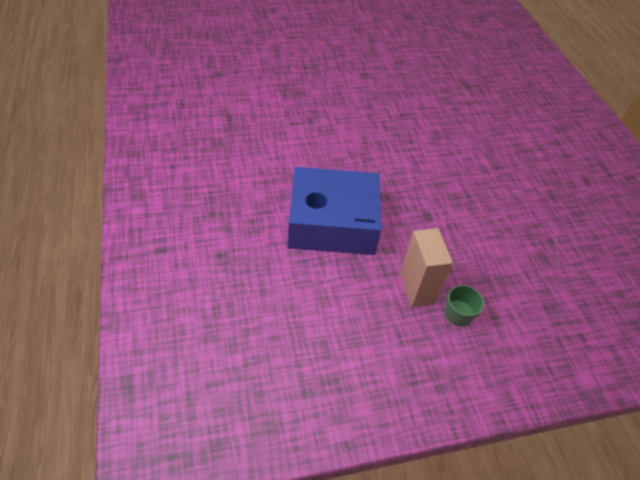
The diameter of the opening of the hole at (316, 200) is 3 centimetres.
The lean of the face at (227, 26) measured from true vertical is 90 degrees.
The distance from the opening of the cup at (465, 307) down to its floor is 3 centimetres.
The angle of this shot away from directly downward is 39 degrees.
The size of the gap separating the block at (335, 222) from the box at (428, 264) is 5 centimetres.
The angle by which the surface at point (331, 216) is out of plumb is 90 degrees.
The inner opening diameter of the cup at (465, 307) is 4 centimetres.
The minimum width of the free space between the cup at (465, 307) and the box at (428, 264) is 1 centimetre.
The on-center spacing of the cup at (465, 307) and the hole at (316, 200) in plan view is 24 centimetres.
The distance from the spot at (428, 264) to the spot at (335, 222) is 15 centimetres.
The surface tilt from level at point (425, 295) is 90 degrees.
